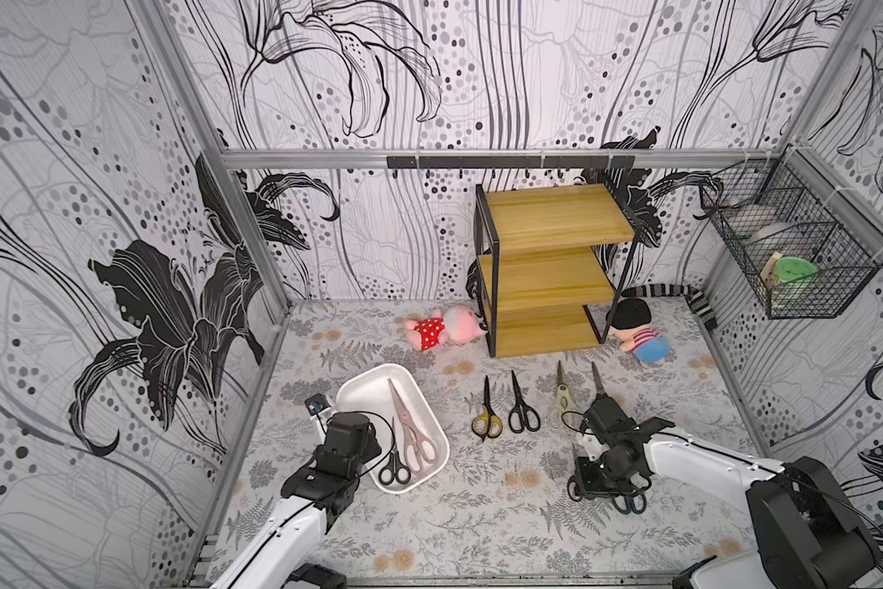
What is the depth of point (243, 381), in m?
1.081
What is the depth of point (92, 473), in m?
0.658
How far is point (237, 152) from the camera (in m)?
0.930
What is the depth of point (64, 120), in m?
0.596
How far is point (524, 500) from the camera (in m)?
0.886
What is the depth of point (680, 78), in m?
0.842
